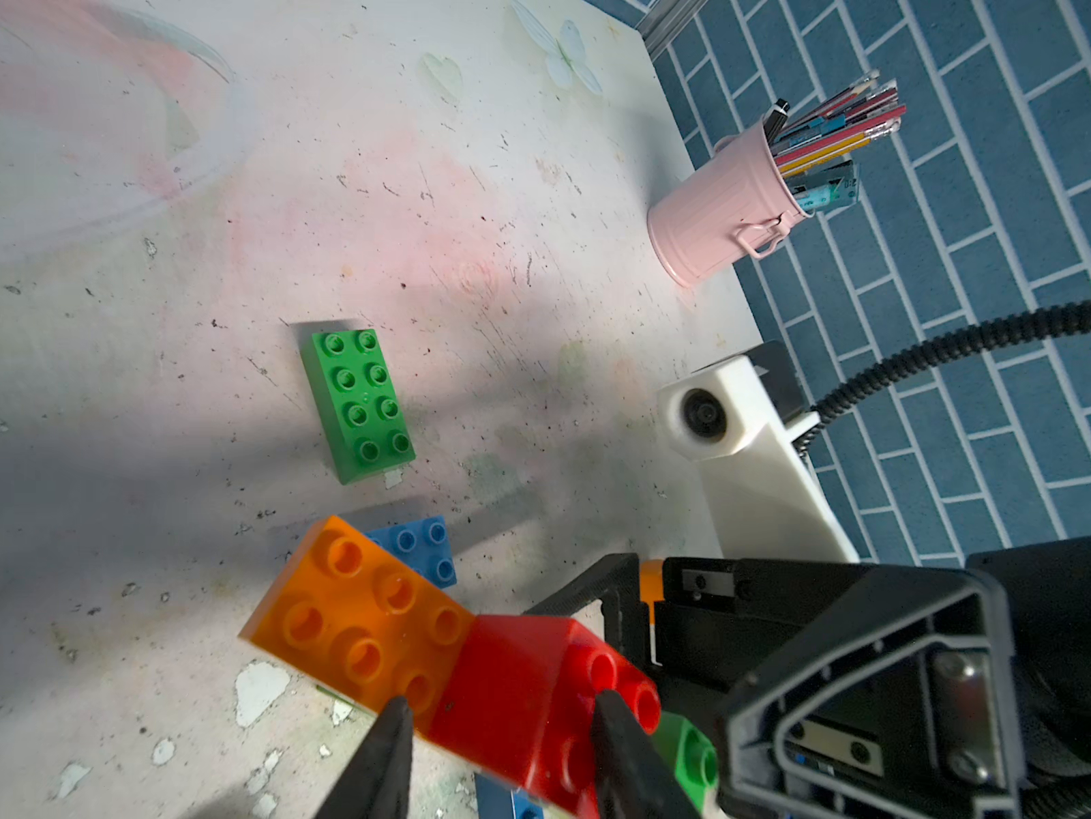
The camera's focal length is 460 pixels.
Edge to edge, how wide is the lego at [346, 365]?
around 3.5 cm
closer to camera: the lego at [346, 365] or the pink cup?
the lego
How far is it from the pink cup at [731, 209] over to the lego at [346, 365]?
around 37.6 cm
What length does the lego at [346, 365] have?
around 6.3 cm
